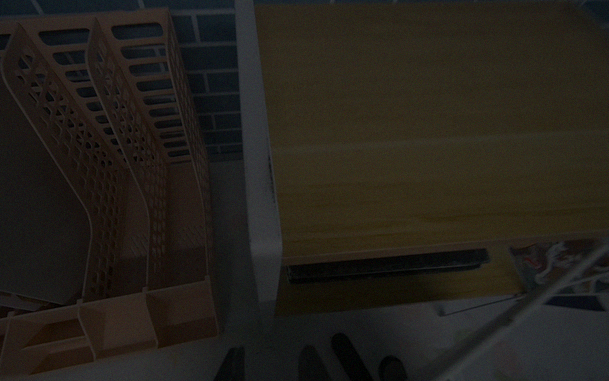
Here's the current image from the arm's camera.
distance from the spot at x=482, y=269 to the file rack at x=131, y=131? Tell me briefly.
I get 18.5 inches.
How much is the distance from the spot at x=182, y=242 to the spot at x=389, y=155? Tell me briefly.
It comes to 15.7 inches.
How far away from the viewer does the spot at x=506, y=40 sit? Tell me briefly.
It's 9.3 inches away.
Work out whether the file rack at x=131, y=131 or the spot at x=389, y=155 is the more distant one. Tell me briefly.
The file rack at x=131, y=131, by depth.
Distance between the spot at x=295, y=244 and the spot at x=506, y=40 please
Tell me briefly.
Just about 9.4 inches.
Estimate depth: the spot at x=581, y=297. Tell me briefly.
It's about 20.4 inches away.
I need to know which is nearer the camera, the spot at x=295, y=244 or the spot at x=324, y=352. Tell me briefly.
The spot at x=295, y=244, it seems.
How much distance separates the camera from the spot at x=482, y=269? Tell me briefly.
About 13.1 inches from the camera.
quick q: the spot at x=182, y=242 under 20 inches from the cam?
yes
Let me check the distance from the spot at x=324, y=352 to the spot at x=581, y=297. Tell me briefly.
About 18.3 inches, straight-line.
